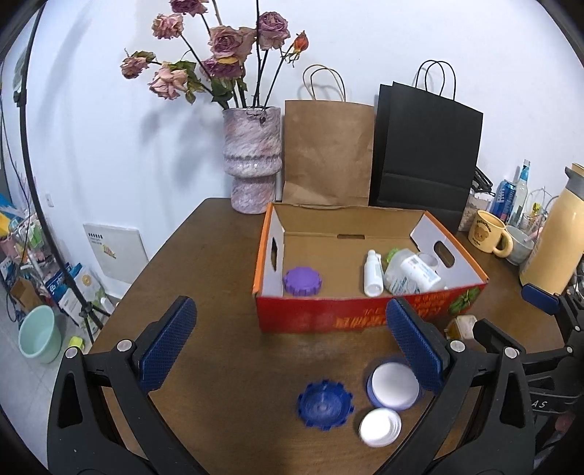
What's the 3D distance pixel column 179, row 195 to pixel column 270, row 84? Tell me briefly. I'd say 41.8 cm.
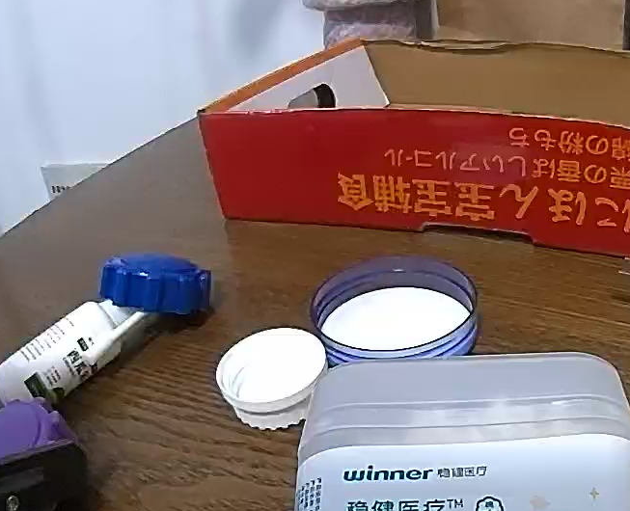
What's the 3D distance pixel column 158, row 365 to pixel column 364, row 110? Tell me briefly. I'd say 15.2 cm.
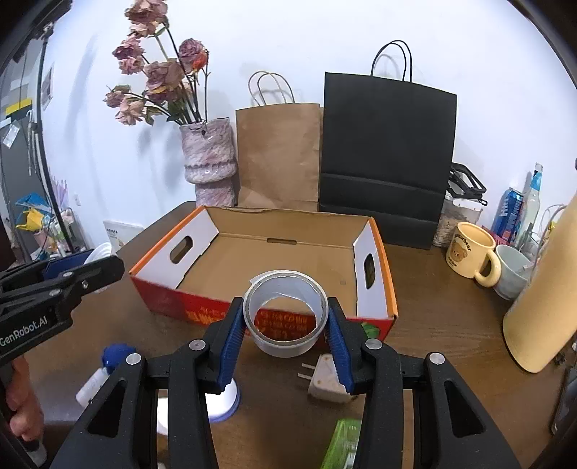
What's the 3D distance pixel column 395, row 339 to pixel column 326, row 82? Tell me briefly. I'd say 42.1 cm.
